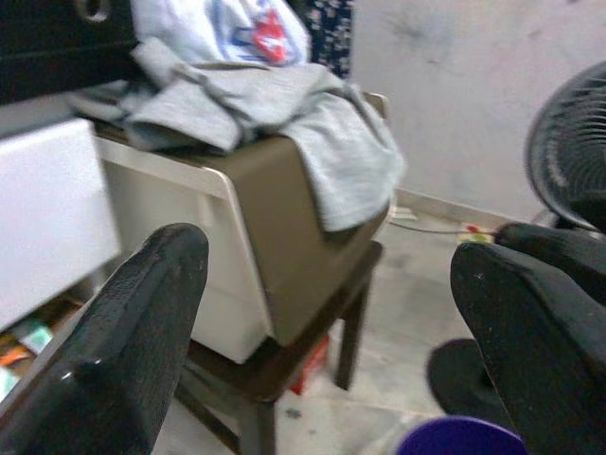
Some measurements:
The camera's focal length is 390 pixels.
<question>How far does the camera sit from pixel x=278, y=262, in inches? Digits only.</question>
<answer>15.0</answer>
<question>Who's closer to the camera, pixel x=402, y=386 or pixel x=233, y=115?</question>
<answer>pixel x=233, y=115</answer>
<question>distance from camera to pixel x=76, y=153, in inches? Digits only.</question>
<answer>13.9</answer>
